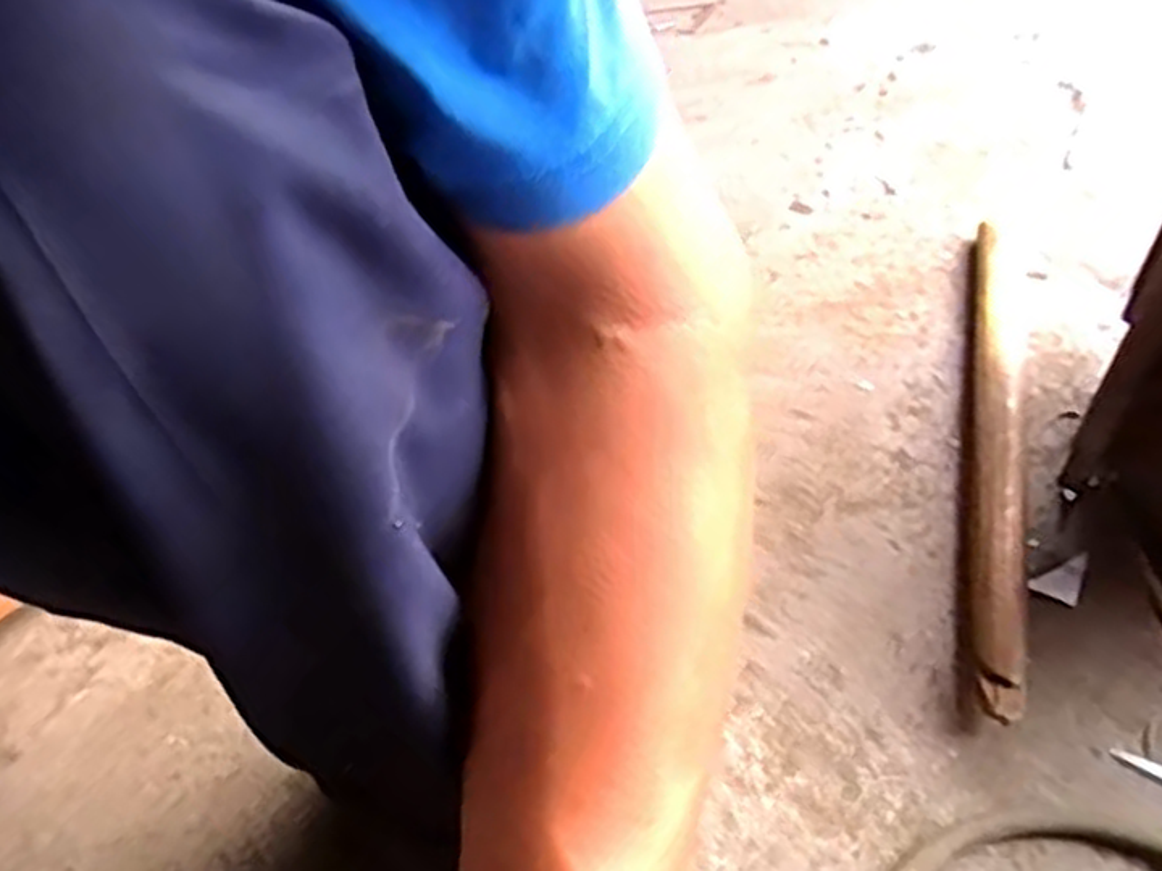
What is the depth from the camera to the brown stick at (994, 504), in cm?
68.5
